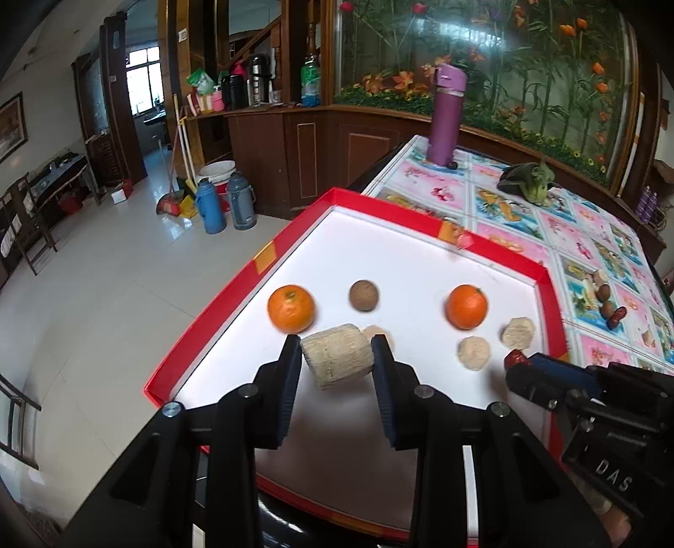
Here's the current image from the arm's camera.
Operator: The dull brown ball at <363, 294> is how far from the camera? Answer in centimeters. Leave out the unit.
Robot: 17.7
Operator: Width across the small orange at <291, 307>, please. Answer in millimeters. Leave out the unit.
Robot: 30
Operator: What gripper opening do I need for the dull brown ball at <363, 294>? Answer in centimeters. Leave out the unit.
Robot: 2.1
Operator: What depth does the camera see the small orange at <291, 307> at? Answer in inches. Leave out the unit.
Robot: 6.2
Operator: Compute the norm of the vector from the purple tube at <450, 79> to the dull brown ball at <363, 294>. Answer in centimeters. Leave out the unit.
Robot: 45.2
